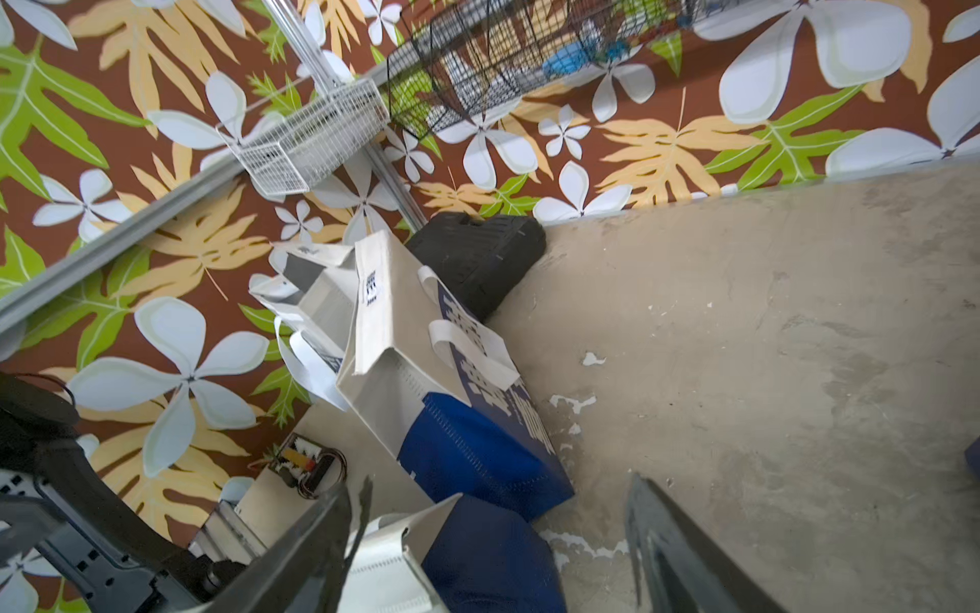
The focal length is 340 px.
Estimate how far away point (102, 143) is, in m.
0.517
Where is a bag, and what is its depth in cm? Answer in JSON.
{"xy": [454, 369], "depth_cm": 27.6}
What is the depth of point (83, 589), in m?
0.328
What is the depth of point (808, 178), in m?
0.536
